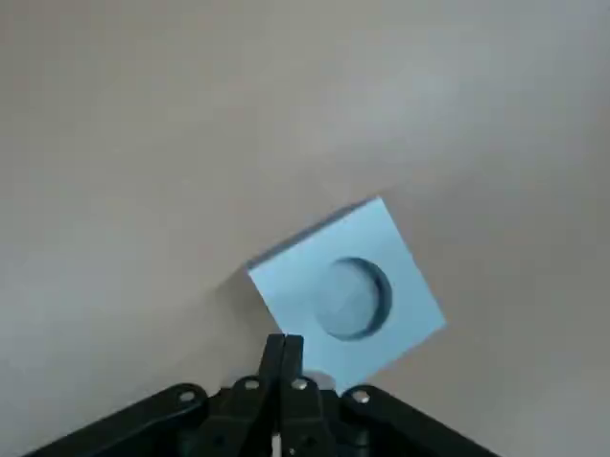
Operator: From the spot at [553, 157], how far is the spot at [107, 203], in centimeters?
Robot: ~36.8 cm
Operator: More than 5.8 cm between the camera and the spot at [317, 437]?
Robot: yes
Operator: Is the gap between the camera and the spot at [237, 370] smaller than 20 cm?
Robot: no
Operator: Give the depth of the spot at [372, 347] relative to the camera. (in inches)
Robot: ~8.4 in
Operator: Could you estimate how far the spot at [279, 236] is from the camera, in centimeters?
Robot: ~28.6 cm
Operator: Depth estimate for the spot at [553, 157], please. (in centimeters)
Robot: ~32.5 cm
